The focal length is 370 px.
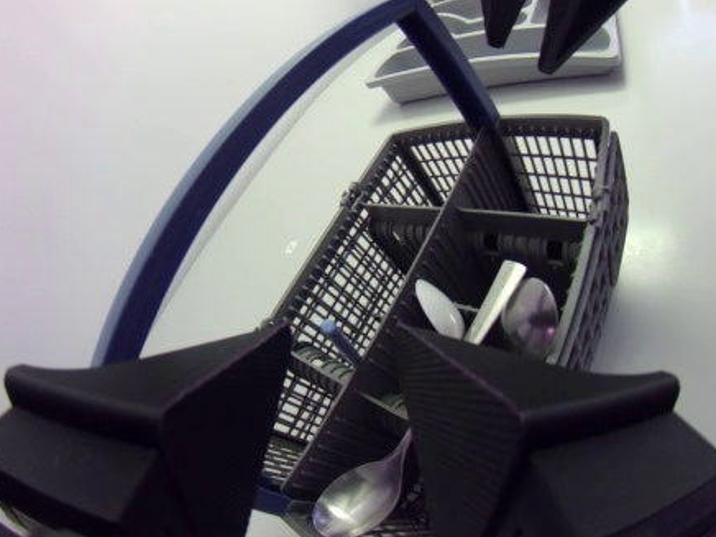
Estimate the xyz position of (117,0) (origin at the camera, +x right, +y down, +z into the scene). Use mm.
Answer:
(-439, -481, 440)

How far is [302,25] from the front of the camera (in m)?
0.736

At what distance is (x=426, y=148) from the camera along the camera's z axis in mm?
243

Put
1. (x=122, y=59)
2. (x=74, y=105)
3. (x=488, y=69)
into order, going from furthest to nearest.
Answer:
(x=122, y=59) > (x=74, y=105) > (x=488, y=69)

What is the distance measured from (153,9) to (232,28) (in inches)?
6.99

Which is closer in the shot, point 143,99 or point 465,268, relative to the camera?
point 465,268

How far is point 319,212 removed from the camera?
477mm

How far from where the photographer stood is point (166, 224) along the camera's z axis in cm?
9.2

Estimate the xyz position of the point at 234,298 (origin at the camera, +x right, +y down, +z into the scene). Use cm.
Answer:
(-16.6, 4.1, 48.0)

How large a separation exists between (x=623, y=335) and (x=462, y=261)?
0.122 meters

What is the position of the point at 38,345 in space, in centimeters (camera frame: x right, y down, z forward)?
(-53.6, 14.6, 44.9)

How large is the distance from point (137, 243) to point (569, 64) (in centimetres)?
69.2

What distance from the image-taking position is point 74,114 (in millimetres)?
447

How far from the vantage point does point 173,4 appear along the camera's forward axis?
51.9cm

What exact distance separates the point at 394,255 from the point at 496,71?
29.3cm

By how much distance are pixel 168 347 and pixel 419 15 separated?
542mm

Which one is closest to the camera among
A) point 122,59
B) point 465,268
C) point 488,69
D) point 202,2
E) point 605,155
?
point 605,155

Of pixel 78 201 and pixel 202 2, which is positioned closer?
pixel 78 201

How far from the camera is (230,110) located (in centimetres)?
65.7

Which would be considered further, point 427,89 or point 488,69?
point 427,89

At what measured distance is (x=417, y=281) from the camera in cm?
17.5

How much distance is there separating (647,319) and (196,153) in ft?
2.296

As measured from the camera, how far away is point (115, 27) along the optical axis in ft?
1.496
